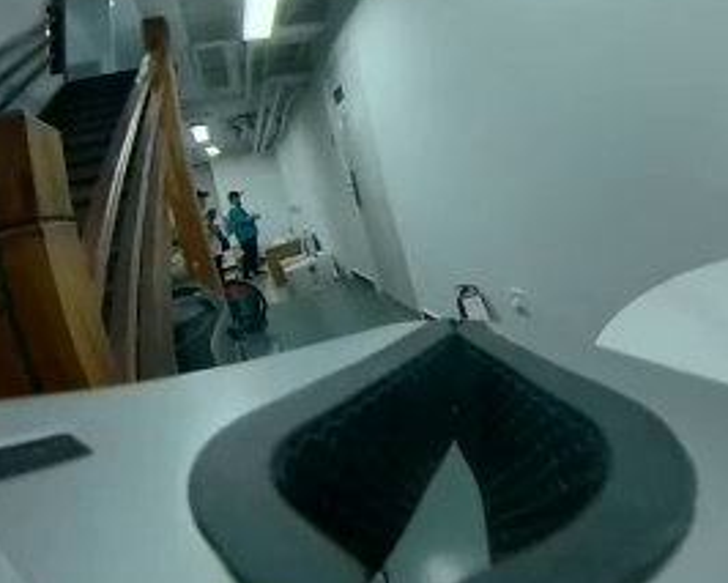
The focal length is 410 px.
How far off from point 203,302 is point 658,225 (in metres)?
1.86

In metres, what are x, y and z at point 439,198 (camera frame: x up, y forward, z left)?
(0.452, 2.029, -0.368)

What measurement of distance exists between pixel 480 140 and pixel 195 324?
142.8 cm

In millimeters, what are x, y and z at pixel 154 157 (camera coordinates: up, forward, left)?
(561, 1887, 1014)

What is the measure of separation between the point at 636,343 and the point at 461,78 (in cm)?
127.1

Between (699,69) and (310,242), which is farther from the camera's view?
(310,242)

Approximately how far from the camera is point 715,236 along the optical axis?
73.1 cm

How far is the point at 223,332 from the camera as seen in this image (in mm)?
2054

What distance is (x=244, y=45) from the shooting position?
9.450 feet

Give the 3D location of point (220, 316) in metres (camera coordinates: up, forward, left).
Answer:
(-0.133, 2.050, 0.667)

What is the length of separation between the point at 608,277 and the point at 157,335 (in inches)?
54.93

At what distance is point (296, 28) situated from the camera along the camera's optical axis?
2.68 meters

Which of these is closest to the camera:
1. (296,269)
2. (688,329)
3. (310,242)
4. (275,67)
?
(688,329)

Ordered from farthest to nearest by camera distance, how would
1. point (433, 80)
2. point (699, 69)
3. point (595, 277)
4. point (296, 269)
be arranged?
point (296, 269)
point (433, 80)
point (595, 277)
point (699, 69)

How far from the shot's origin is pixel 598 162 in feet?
3.19

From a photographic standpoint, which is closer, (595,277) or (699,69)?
(699,69)

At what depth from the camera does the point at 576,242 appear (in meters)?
1.21

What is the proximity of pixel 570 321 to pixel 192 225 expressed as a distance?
204.5cm

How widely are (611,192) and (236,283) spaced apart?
131.57 inches

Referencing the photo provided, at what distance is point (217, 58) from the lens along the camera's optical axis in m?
3.20

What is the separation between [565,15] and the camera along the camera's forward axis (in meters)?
0.83

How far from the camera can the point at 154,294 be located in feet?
4.67

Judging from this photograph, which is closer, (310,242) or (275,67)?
(275,67)
